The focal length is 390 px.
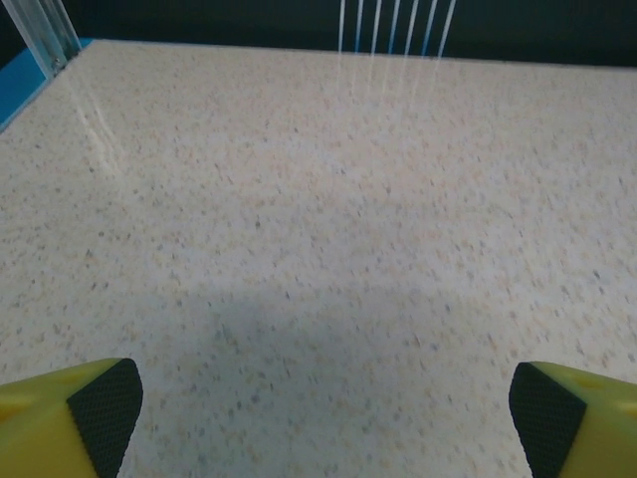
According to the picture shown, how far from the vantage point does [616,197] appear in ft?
0.91

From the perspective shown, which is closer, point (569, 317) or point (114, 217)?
point (569, 317)

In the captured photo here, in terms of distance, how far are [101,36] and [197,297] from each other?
1.316ft

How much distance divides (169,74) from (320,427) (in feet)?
1.16

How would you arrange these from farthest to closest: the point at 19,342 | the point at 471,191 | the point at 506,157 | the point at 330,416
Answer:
the point at 506,157
the point at 471,191
the point at 19,342
the point at 330,416

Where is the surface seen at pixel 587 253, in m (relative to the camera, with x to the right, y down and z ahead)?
(0.171, 0.009, 0.243)

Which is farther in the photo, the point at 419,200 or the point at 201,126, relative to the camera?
the point at 201,126

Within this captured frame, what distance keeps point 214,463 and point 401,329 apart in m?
0.11

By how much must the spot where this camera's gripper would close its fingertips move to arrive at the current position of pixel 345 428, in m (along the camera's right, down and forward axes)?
(0.011, 0.053, 0.083)

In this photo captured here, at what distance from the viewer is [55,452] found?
0.07 m

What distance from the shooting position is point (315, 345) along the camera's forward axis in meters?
0.20

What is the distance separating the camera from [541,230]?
25.5 cm

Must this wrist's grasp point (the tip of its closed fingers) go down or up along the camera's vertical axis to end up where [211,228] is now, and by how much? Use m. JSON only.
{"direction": "up", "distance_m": 0.041}

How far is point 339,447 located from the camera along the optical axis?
171 mm

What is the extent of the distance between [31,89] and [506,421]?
48.5cm

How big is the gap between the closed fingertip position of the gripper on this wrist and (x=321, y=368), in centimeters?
10.6

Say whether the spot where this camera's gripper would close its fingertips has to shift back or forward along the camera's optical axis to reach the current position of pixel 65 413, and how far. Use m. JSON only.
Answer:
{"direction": "back", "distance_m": 0.025}

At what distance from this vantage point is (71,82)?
369mm

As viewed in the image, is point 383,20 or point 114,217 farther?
point 383,20

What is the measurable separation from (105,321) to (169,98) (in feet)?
0.74

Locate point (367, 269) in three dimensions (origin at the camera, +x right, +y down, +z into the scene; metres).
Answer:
(0.030, 0.019, 0.233)

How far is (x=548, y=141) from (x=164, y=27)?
41.6cm

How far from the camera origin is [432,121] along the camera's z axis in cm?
33.3

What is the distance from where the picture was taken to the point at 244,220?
0.26m

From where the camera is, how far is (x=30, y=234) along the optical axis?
0.808 ft

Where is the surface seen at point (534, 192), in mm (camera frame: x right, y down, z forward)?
(157, -33, 279)

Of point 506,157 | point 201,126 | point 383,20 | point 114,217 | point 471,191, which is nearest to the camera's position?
point 114,217
